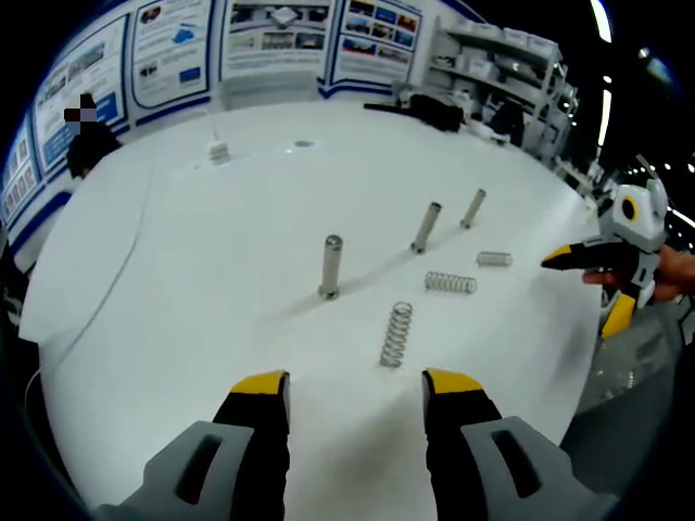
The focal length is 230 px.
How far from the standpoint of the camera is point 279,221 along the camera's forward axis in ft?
0.79

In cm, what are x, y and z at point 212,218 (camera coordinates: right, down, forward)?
(-16.3, -5.5, 23.1)

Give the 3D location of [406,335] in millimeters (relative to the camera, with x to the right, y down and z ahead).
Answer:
(43, 56, 172)

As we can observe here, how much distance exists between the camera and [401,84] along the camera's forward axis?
6.067 feet

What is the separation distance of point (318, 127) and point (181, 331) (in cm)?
54.3

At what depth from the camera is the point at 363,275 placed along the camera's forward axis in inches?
8.17

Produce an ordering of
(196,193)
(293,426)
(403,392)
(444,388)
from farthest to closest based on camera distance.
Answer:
(196,193) → (403,392) → (293,426) → (444,388)

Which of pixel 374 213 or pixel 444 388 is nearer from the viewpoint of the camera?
pixel 444 388

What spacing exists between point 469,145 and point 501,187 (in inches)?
12.90

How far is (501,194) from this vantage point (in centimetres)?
40.4

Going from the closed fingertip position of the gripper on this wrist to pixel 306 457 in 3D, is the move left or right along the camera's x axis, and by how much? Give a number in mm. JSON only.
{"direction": "left", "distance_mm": 31}

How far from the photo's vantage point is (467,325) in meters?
0.18

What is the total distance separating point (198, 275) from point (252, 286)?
59 millimetres

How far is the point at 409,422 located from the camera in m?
0.13

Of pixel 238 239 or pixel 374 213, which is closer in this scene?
pixel 238 239

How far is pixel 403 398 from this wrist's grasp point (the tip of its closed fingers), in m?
0.05

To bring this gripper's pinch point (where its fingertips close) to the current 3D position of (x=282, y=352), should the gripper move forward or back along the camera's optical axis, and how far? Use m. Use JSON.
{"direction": "forward", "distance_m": 0.035}

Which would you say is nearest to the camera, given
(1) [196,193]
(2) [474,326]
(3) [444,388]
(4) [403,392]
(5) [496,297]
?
(3) [444,388]

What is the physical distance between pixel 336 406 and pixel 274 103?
1.03 metres

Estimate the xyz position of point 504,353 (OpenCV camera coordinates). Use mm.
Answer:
(140, 81, 166)

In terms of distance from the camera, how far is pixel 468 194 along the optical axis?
36.2 cm

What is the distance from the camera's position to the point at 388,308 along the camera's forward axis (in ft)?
0.61

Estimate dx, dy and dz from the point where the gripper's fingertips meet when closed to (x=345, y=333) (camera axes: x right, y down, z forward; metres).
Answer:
(-0.008, -0.007, 0.052)

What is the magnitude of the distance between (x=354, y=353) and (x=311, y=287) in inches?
2.62

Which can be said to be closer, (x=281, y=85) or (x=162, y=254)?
(x=162, y=254)

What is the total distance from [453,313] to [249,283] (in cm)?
18.2

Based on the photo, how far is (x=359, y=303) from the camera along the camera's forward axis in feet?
0.61
